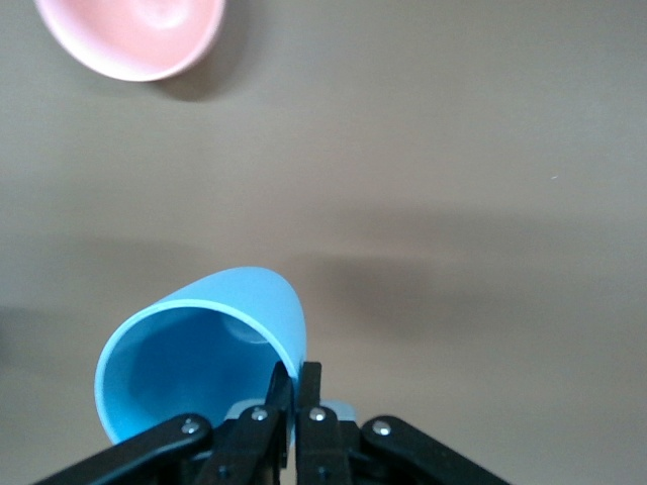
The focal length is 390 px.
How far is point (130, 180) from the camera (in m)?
0.365
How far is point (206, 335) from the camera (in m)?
0.235
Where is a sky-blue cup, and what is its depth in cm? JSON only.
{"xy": [207, 349], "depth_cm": 23.0}
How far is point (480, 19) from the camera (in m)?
0.325
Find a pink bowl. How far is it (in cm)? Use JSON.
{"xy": [131, 35], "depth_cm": 31.4}
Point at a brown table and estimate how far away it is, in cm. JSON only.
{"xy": [485, 182], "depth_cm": 35.9}
